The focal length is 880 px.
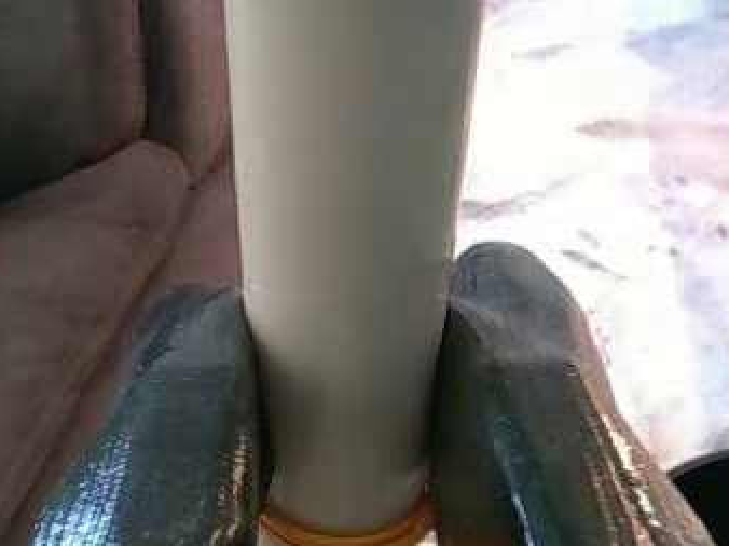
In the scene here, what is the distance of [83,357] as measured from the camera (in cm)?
59.8

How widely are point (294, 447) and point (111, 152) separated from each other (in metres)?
0.76

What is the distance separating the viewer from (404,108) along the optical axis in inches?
2.77

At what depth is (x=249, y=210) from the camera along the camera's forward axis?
0.08 meters

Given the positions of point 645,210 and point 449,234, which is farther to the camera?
point 645,210

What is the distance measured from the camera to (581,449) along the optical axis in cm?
6.6

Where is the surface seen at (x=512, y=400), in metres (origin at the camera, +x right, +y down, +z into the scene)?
(0.012, 0.010, 0.071)

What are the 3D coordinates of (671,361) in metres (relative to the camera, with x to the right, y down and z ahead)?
(0.396, 0.115, 1.184)

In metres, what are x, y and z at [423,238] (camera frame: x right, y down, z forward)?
(0.005, -0.003, 0.078)

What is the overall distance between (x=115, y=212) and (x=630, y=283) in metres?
0.84

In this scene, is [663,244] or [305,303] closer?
[305,303]

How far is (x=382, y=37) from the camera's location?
67 millimetres

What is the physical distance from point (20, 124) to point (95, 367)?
0.28m

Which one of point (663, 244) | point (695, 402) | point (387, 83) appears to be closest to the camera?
point (387, 83)

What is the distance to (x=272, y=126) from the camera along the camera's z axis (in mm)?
72

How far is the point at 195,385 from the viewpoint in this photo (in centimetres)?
7.4

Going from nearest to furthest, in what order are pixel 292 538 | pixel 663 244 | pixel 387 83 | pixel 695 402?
pixel 387 83 < pixel 292 538 < pixel 695 402 < pixel 663 244

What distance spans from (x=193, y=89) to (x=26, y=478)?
1.496ft

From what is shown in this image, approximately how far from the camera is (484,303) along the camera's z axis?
0.280 feet

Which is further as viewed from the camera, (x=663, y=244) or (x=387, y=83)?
(x=663, y=244)

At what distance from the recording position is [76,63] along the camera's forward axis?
0.78 m

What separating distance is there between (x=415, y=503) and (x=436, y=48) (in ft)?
0.17

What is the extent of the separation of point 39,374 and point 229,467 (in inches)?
20.96
